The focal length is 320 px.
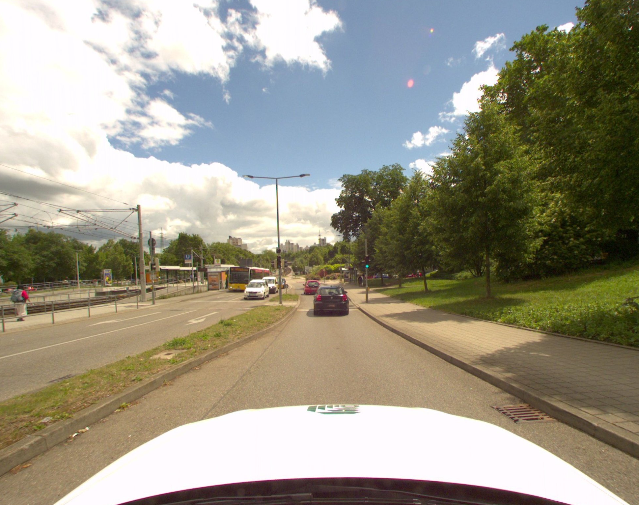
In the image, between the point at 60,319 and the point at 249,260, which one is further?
the point at 249,260

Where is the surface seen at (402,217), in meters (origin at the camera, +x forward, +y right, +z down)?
(23.74, 6.15, -2.46)

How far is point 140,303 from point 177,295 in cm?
661

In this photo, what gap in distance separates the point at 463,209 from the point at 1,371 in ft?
50.8

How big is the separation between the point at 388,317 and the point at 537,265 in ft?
39.5

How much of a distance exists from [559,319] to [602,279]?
8624 millimetres

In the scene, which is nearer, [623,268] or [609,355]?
[609,355]

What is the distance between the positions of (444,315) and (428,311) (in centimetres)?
149

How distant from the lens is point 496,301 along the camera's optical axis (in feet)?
44.7

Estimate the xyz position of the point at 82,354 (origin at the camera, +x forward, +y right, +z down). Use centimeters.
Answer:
(747, -556, 237)

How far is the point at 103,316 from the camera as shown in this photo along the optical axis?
15.4 meters

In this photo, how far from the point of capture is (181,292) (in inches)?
1205

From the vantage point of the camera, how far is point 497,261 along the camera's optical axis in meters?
21.2

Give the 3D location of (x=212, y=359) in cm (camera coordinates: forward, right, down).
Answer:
(656, -224, 221)

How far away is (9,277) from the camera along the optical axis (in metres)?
33.8

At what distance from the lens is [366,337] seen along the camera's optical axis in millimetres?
9038

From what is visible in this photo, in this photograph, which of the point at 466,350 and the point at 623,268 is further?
the point at 623,268

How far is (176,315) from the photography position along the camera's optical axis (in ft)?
52.3

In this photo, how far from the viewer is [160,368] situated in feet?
17.7

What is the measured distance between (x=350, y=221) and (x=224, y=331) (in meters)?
43.3

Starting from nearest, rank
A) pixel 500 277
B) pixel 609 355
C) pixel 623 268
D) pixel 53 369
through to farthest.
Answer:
pixel 609 355 < pixel 53 369 < pixel 623 268 < pixel 500 277

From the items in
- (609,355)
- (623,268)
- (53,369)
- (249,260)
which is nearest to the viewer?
(609,355)

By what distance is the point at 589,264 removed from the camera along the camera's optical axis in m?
17.5
